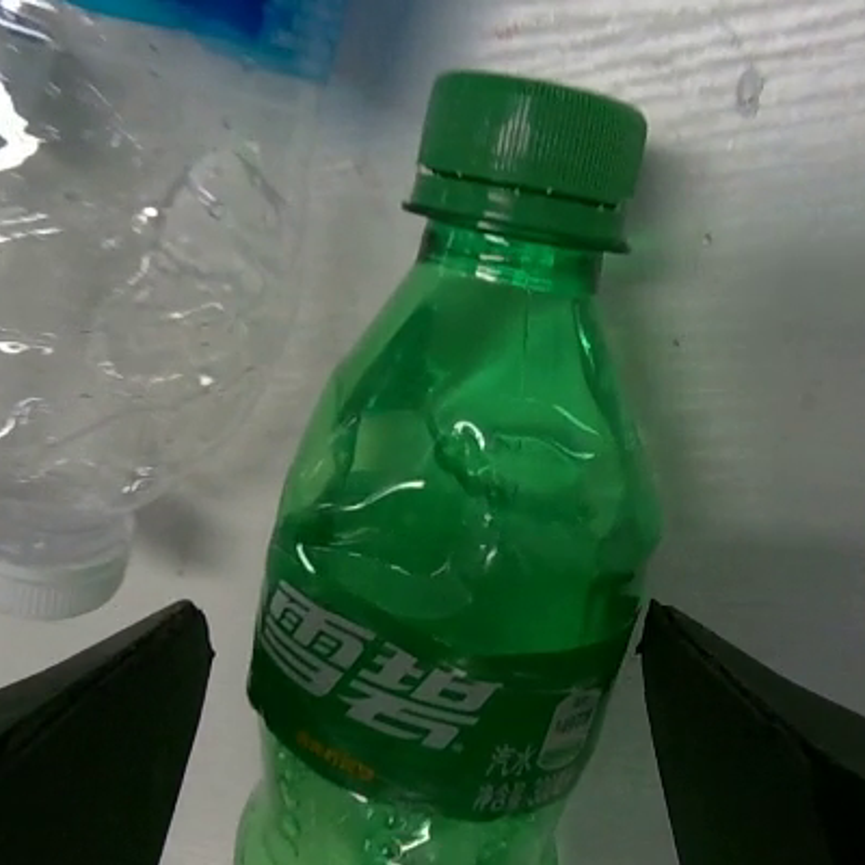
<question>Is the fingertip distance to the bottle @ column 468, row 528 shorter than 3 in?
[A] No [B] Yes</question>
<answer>[B]</answer>
